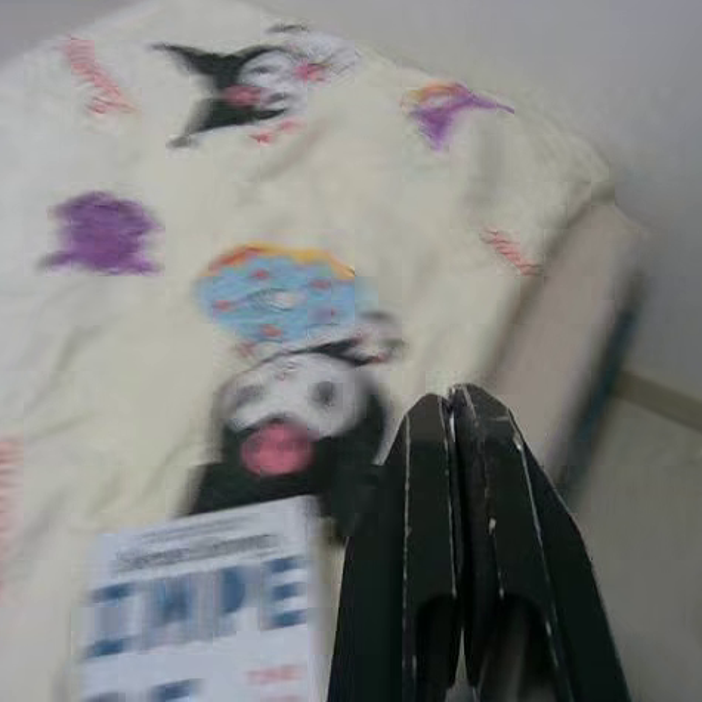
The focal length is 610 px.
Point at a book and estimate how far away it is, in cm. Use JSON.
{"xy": [201, 599], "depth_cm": 36.2}
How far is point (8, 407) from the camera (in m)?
0.445
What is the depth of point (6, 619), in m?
0.362
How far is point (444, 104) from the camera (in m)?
0.684
